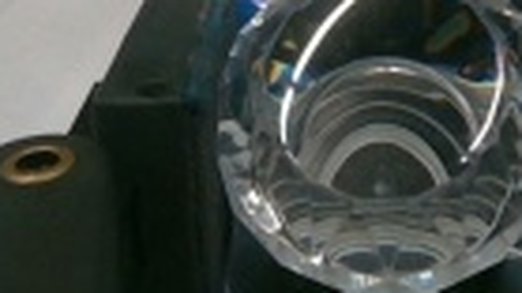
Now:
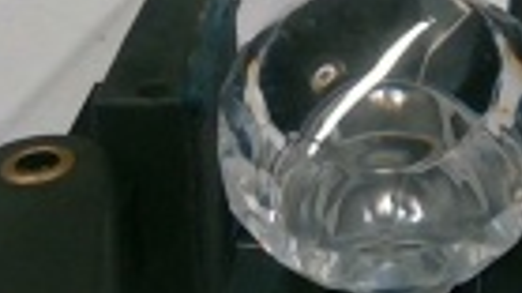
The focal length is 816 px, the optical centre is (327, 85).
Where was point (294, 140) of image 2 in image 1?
moved
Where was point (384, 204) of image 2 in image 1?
moved
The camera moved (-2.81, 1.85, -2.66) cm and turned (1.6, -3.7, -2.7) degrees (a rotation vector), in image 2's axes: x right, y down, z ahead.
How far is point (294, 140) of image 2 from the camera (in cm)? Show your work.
Match in image 1: it moved, so can't triangulate
Estimated depth ~ 9.4 cm
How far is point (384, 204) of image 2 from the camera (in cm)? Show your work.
Match in image 1: it moved, so can't triangulate
Estimated depth ~ 9.1 cm
